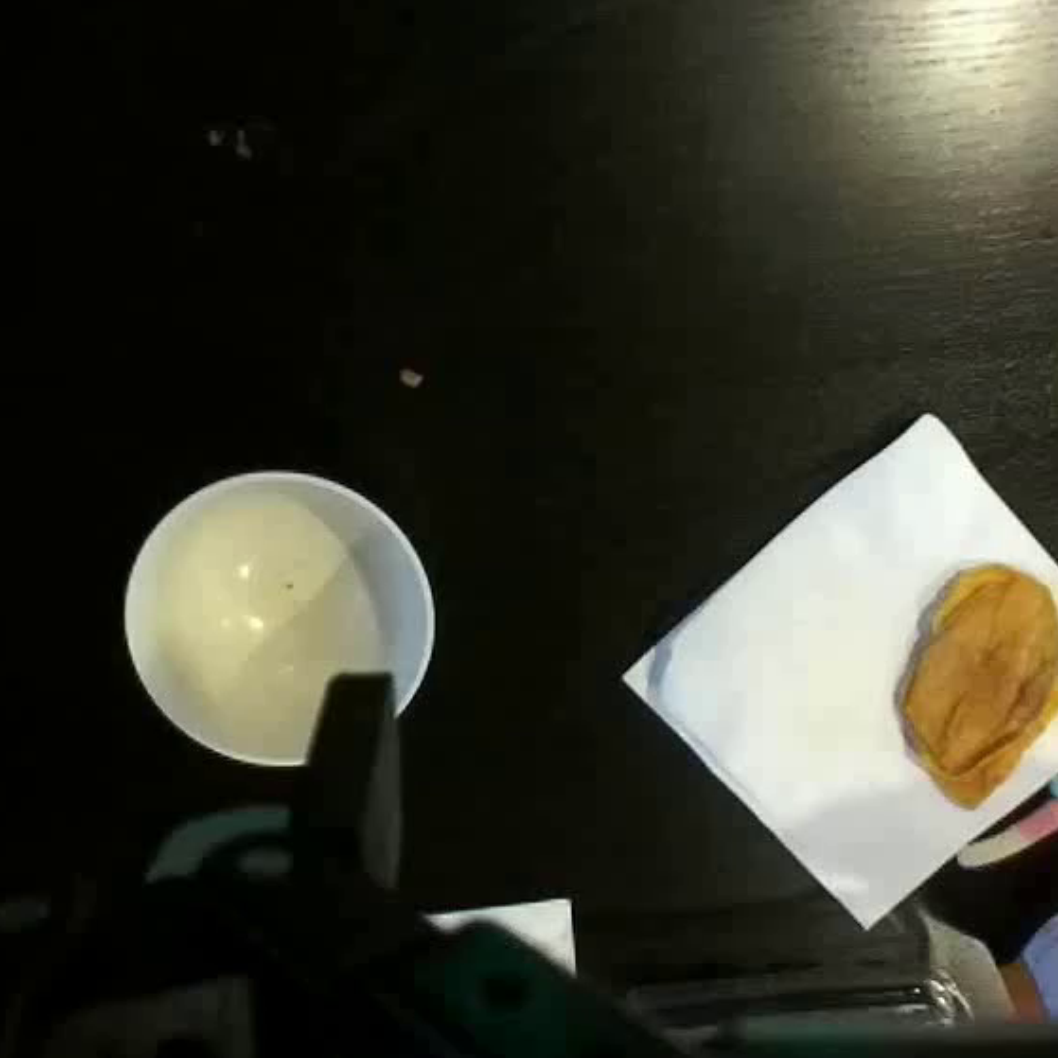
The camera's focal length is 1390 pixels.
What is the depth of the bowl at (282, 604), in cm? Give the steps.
True span ≈ 12.0 cm
Edges: (143, 681), (411, 544)
Apparent span = √((411 - 143)² + (681 - 544)²) = 301 px
Distance = focal length · true span / apparent span = 1390 · 12.0 / 301 = 55.4 cm
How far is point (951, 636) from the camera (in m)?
0.59
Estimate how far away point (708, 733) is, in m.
0.60
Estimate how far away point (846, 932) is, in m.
0.62
